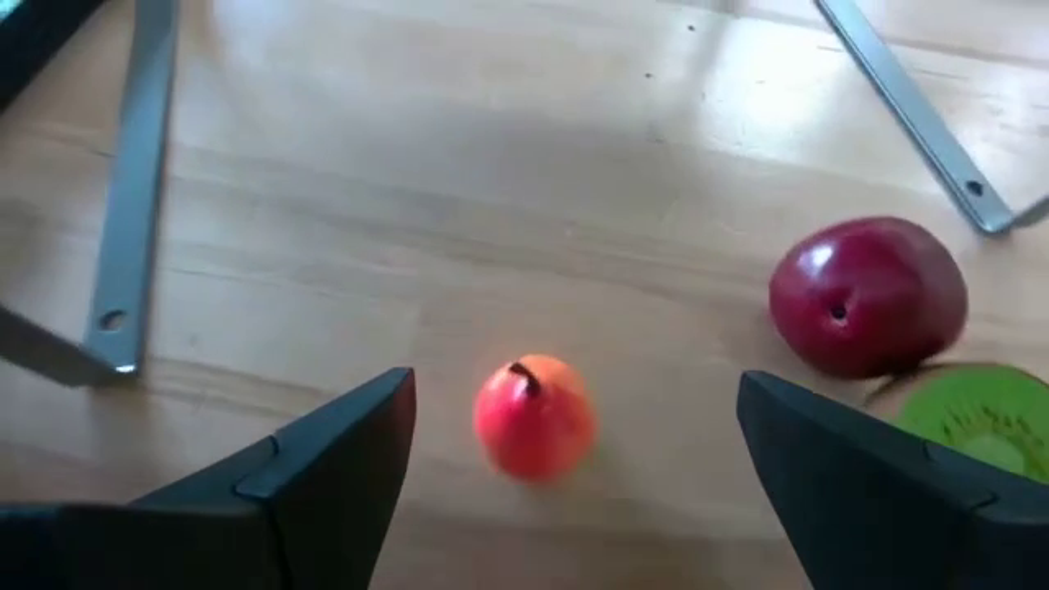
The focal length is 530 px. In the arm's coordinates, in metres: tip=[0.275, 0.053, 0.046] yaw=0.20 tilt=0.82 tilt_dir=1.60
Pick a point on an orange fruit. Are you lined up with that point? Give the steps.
Orange fruit: pixel (533, 417)
Where the gripper would land if lowered straight down: (554, 416)
Error right in the image ≈ -0.005 m
Error up in the image ≈ 0.000 m
Image right, in the arm's axes = (cos(yaw), sin(yaw)) = (cos(0.20), sin(0.20)) = (0.980, 0.199)
Image up, in the arm's axes = (-sin(yaw), cos(yaw)) = (-0.199, 0.980)
Move = error right * image right + error up * image up = -0.005 * (0.980, 0.199) + 0.000 * (-0.199, 0.980) = (-0.005, -0.001) m
New position = tip + move = (0.275, 0.053) + (-0.005, -0.001) = (0.270, 0.052) m
Distance to move = sqrt((-0.005)^2 + (-0.001)^2) = 0.005 m
Lined up (within 0.02 m)? 0.005 < 0.02, so yes
